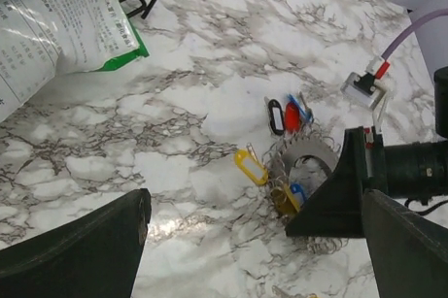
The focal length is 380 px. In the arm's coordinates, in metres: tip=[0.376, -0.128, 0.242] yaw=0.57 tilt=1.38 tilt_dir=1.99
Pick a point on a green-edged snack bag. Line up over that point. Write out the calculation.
Green-edged snack bag: at (61, 24)
Where the gripper would land: (95, 267)
Gap right in the image ≈ -0.076 m
Gap up in the image ≈ 0.137 m
Image right, in the arm's axes = (cos(yaw), sin(yaw)) = (cos(0.57), sin(0.57)) = (0.842, 0.540)
Image up, in the arm's axes = (-sin(yaw), cos(yaw)) = (-0.540, 0.842)
Move = gap right × image right + gap up × image up = -0.076 × (0.842, 0.540) + 0.137 × (-0.540, 0.842) = (-0.138, 0.074) m
New position = tip + move = (0.376, -0.128) + (-0.138, 0.074) = (0.238, -0.054) m
Length of the move = √((-0.138)² + 0.074²) = 0.157 m
Already lined up (within 0.02 m)? 0.157 ≥ 0.02, so no
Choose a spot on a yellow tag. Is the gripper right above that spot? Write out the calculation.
Yellow tag: at (245, 162)
Where the gripper would land: (95, 267)
Gap right in the image ≈ 0.142 m
Gap up in the image ≈ 0.130 m
Image right, in the arm's axes = (cos(yaw), sin(yaw)) = (cos(0.57), sin(0.57)) = (0.842, 0.540)
Image up, in the arm's axes = (-sin(yaw), cos(yaw)) = (-0.540, 0.842)
Move = gap right × image right + gap up × image up = 0.142 × (0.842, 0.540) + 0.130 × (-0.540, 0.842) = (0.049, 0.186) m
New position = tip + move = (0.376, -0.128) + (0.049, 0.186) = (0.425, 0.058) m
Length of the move = √(0.049² + 0.186²) = 0.192 m
Lined up (within 0.02 m)? 0.192 ≥ 0.02, so no
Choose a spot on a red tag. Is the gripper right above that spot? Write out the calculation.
Red tag: at (291, 116)
Where the gripper would land: (95, 267)
Gap right in the image ≈ 0.204 m
Gap up in the image ≈ 0.209 m
Image right, in the arm's axes = (cos(yaw), sin(yaw)) = (cos(0.57), sin(0.57)) = (0.842, 0.540)
Image up, in the arm's axes = (-sin(yaw), cos(yaw)) = (-0.540, 0.842)
Move = gap right × image right + gap up × image up = 0.204 × (0.842, 0.540) + 0.209 × (-0.540, 0.842) = (0.059, 0.286) m
New position = tip + move = (0.376, -0.128) + (0.059, 0.286) = (0.435, 0.158) m
Length of the move = √(0.059² + 0.286²) = 0.292 m
Lined up (within 0.02 m)? 0.292 ≥ 0.02, so no
